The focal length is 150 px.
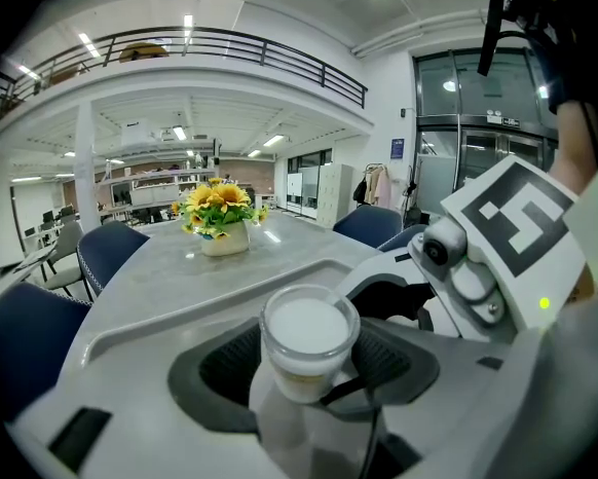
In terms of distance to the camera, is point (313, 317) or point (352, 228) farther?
point (352, 228)

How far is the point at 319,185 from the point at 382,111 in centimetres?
273.4

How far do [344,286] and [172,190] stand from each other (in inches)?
102.30

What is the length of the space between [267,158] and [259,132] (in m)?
1.643

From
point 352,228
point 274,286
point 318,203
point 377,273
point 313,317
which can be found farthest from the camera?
point 318,203

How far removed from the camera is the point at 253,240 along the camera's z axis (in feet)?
1.567

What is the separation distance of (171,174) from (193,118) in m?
2.177

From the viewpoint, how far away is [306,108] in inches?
90.56

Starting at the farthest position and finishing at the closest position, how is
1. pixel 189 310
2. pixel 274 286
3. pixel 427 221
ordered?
1. pixel 427 221
2. pixel 274 286
3. pixel 189 310

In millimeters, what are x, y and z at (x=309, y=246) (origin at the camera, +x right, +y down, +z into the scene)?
(31, 19, 448)

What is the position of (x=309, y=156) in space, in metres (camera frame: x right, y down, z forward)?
(0.370, -3.027, 5.291)

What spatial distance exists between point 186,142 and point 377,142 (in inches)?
146.74

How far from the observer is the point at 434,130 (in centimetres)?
218.1

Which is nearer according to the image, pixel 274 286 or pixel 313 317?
pixel 313 317

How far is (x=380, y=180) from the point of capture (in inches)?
105.93

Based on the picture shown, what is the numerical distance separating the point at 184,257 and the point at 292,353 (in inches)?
15.87

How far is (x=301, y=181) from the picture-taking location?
17.256ft

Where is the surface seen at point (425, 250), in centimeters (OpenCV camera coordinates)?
(8.7, 0.7, 8.8)

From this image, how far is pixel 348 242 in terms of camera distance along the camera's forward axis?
0.494 metres

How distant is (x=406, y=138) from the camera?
2.451 meters

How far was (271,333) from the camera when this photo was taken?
0.234 feet

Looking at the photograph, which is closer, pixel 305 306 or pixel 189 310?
pixel 305 306

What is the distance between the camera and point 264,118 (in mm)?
3194
